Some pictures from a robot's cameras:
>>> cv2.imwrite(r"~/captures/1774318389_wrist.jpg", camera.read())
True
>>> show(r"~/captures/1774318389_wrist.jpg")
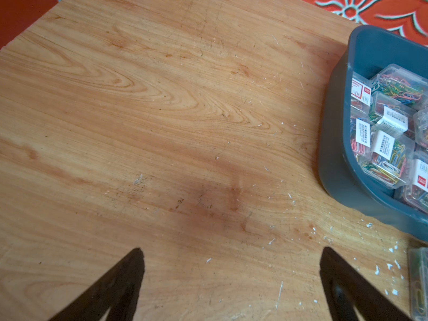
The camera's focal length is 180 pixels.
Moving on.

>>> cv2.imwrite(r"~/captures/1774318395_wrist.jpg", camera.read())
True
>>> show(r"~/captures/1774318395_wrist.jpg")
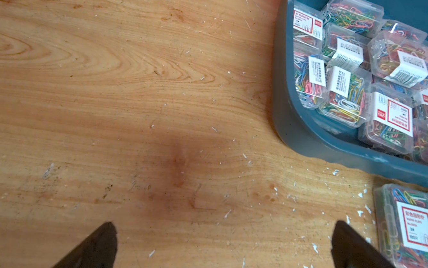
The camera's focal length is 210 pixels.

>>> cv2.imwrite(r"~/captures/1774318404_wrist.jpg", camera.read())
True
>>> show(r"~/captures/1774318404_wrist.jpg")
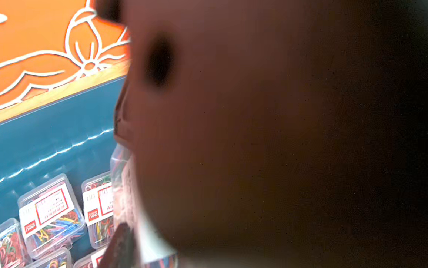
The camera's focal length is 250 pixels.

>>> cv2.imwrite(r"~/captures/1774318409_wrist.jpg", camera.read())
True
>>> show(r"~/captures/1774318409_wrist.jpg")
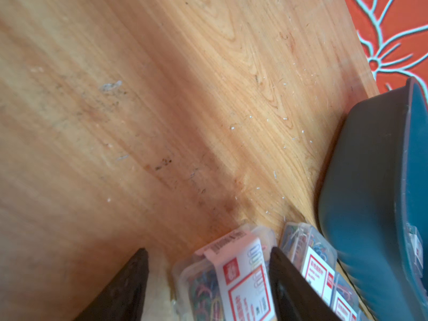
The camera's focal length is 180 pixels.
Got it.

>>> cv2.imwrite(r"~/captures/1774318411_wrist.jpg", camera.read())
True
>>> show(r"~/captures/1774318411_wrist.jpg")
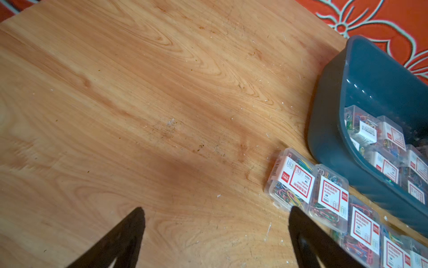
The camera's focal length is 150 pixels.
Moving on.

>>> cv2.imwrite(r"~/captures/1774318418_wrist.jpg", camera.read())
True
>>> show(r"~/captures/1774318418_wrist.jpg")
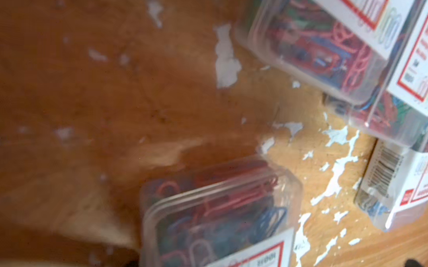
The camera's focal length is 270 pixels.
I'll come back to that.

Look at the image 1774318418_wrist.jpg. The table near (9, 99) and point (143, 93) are 0.028 meters apart.
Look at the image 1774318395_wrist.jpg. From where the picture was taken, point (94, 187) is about 0.187 meters away.
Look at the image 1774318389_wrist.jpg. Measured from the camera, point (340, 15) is 0.363 meters away.
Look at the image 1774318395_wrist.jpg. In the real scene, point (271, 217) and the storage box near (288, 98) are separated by 0.103 meters, point to point.
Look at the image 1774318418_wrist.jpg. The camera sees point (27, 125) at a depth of 0.074 meters.
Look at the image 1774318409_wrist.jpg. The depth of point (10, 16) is 0.075 meters.
